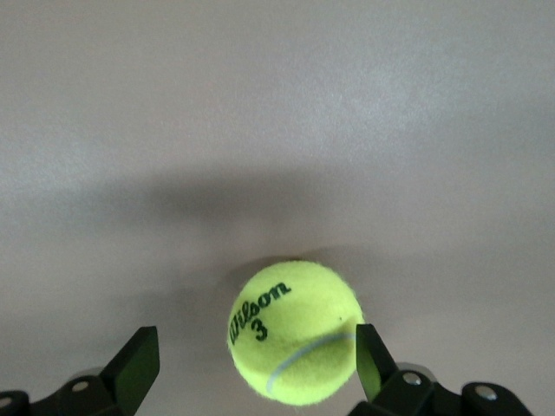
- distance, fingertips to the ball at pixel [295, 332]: 2.4cm
